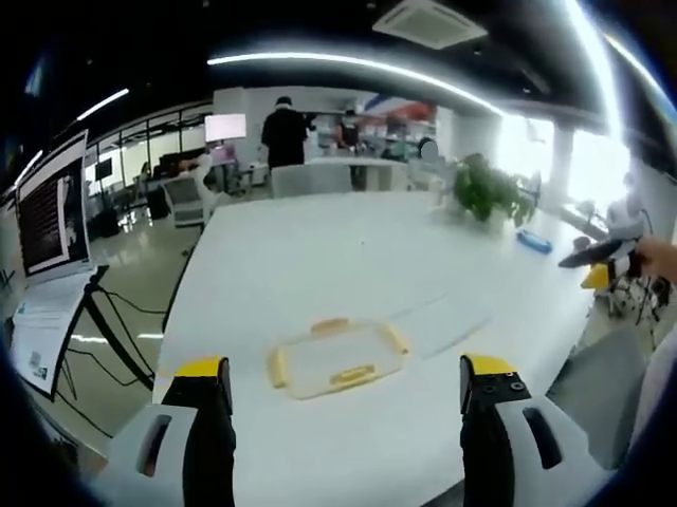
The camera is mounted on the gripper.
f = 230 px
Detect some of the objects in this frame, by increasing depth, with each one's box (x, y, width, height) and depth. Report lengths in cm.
clear plastic container: [269, 319, 139, 80]; 31.3 cm
green potted plant: [453, 153, 82, 74]; 73.4 cm
gray office chair: [271, 165, 81, 34]; 111.3 cm
gray office chair: [163, 177, 53, 51]; 172.8 cm
monitor: [205, 113, 41, 30]; 215.0 cm

